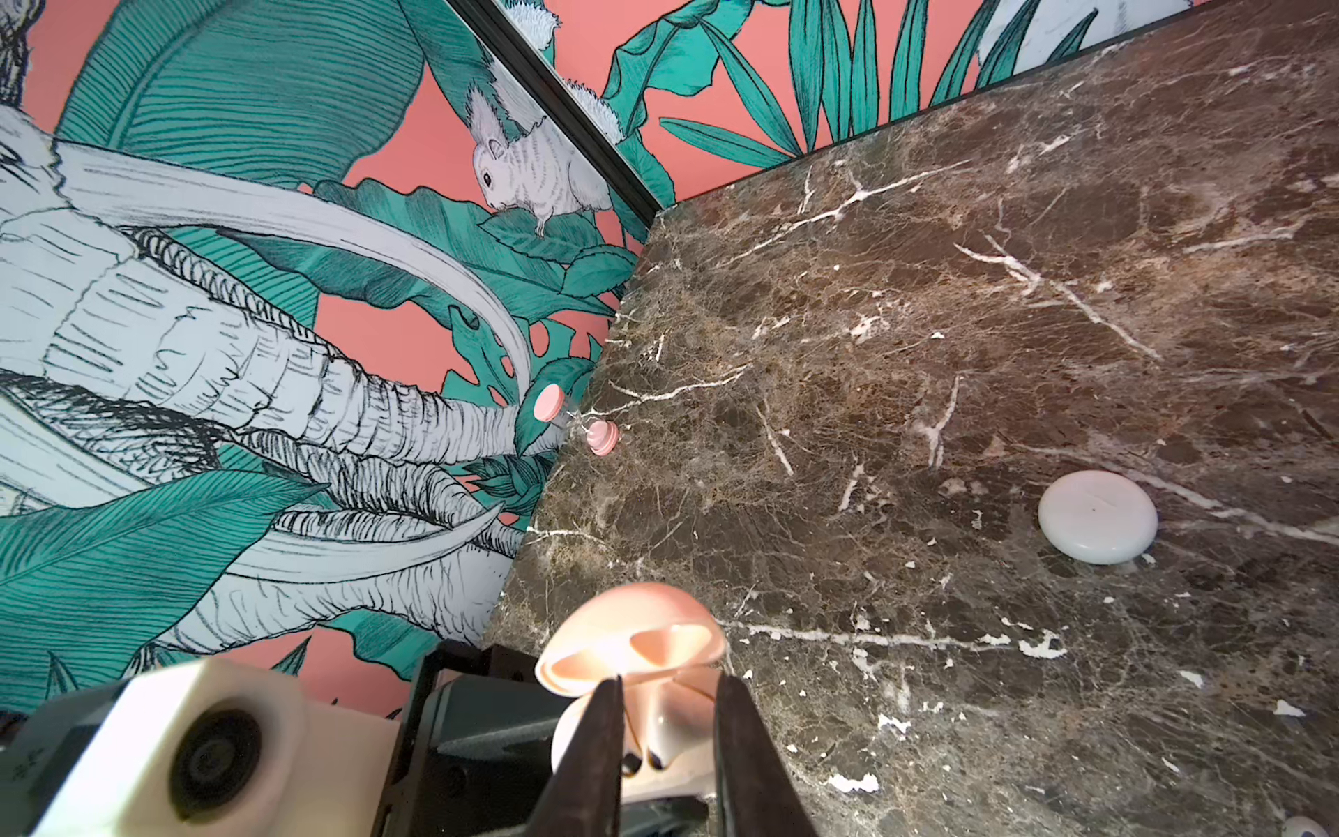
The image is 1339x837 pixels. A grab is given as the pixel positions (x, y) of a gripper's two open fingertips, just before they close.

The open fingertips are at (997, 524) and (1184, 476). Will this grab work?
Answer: Yes

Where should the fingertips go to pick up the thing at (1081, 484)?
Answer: [[1018, 518], [1185, 528]]

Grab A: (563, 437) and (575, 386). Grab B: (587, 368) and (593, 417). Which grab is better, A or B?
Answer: A

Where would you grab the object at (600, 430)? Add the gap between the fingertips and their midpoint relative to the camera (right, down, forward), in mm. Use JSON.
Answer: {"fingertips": [[552, 437], [579, 389]], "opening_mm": 62, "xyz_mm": [-118, -23, 560]}

